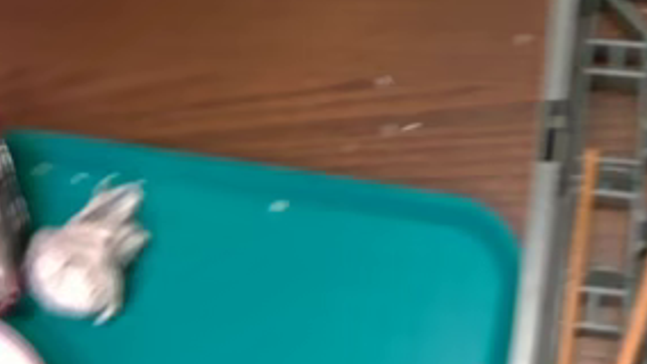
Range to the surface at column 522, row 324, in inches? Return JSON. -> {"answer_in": 11.1}
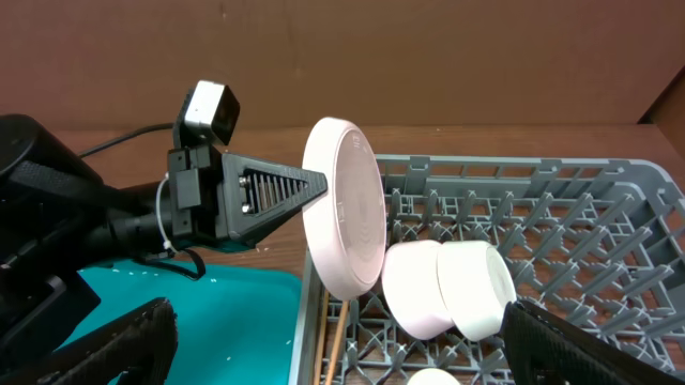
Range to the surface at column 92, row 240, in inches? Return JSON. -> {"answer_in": 9.5}
